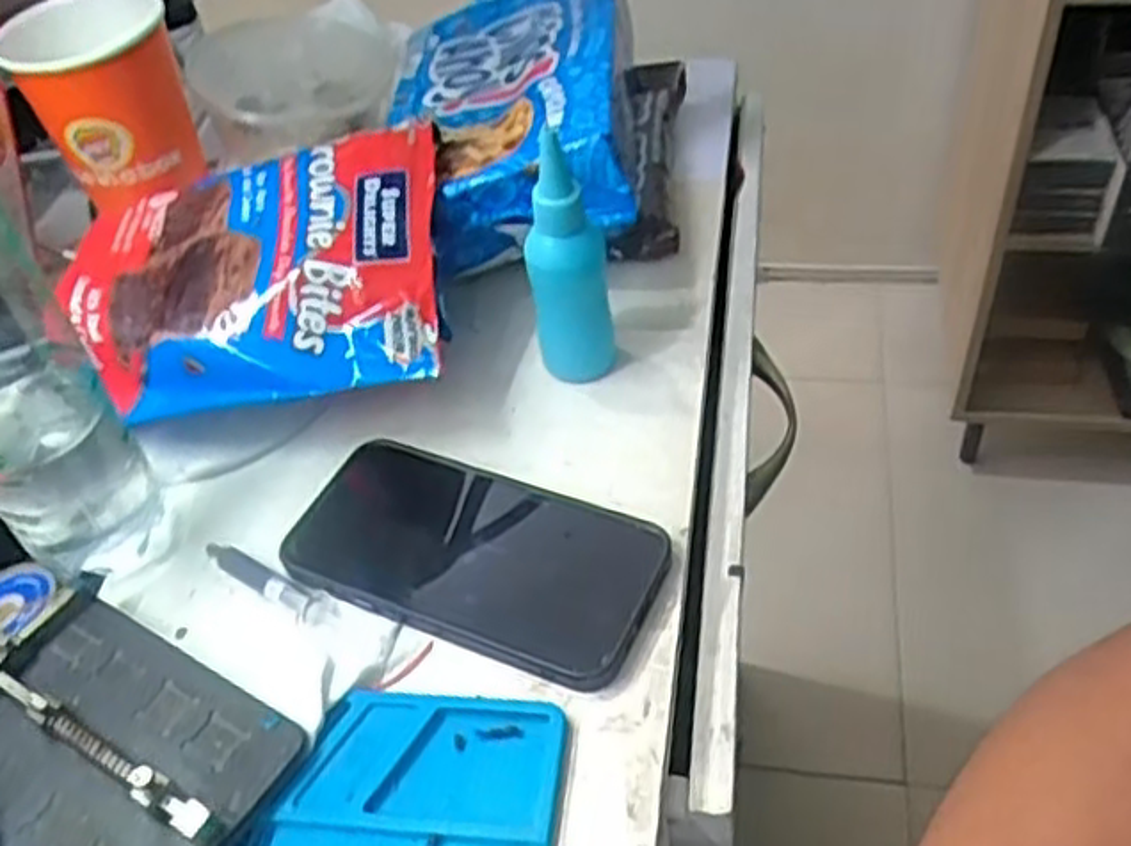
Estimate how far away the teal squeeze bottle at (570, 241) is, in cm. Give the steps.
Opposite edges: (550, 127), (579, 383)
True size across the line of sight ~ 11.2 cm
Size in the image = sqrt((579 - 550)**2 + (383 - 127)**2) = 258 px
Focal length ~ 1060 px
Depth = focal length * true size / size in the image = 1060 * 11.2 / 258 = 46.0 cm
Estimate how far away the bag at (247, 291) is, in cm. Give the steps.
Opposite edges: (61, 308), (434, 249)
True size across the line of sight ~ 17.9 cm
Size in the image = sqrt((434 - 61)**2 + (308 - 249)**2) = 378 px
Depth = focal length * true size / size in the image = 1060 * 17.9 / 378 = 50.2 cm
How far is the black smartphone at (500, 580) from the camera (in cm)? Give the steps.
Opposite edges: (320, 493), (645, 619)
True size across the line of sight ~ 13.8 cm
Size in the image = sqrt((645 - 320)**2 + (619 - 493)**2) = 349 px
Depth = focal length * true size / size in the image = 1060 * 13.8 / 349 = 41.9 cm
